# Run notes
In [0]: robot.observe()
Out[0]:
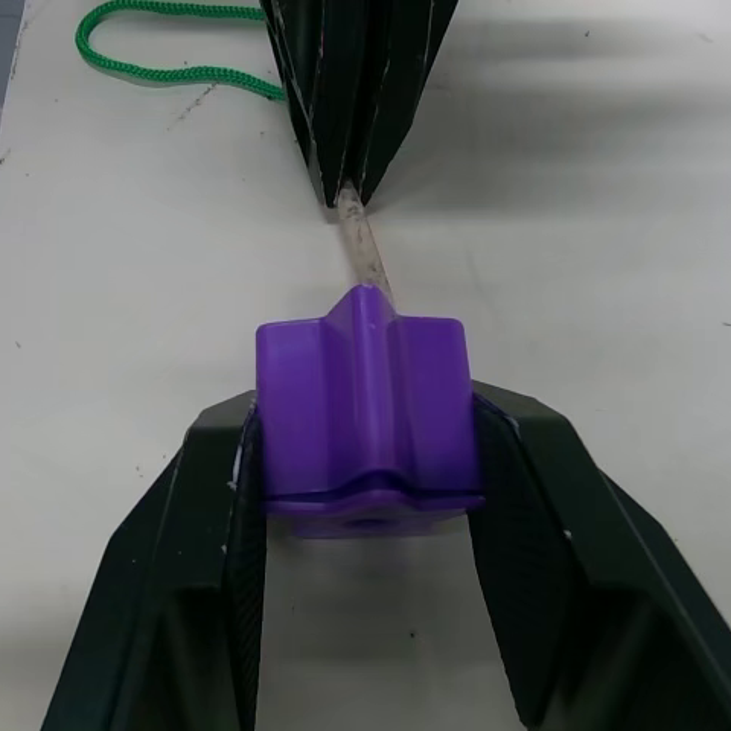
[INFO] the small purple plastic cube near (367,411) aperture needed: 30 millimeters
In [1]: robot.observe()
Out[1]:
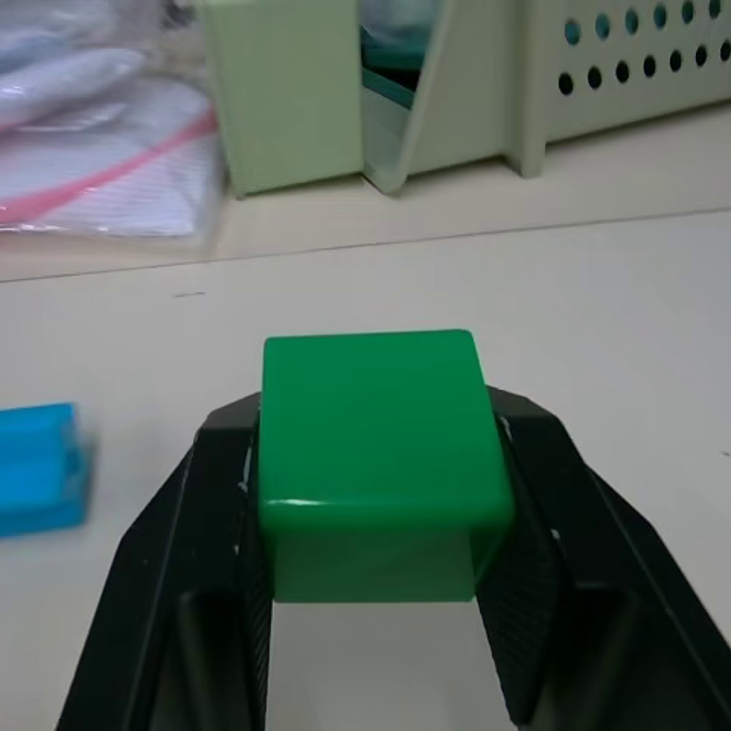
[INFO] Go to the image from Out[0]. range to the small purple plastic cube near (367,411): 76 millimeters
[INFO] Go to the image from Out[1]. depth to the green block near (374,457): 69 millimeters
